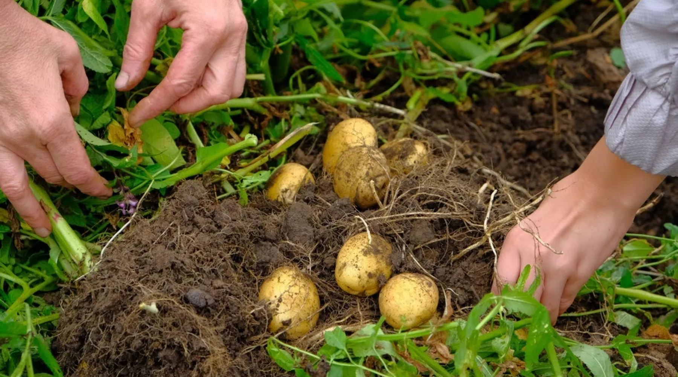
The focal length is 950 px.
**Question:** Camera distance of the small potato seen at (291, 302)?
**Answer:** Approx. 0.763 m

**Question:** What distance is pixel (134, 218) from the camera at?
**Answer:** Approx. 0.819 m

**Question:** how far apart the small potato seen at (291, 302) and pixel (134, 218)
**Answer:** Approx. 0.163 m

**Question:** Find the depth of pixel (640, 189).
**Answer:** Approx. 0.776 m

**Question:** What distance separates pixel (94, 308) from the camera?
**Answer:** Approx. 0.736 m

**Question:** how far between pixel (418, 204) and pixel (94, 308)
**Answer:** Approx. 0.291 m

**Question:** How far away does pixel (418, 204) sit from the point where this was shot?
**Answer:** Approx. 0.839 m

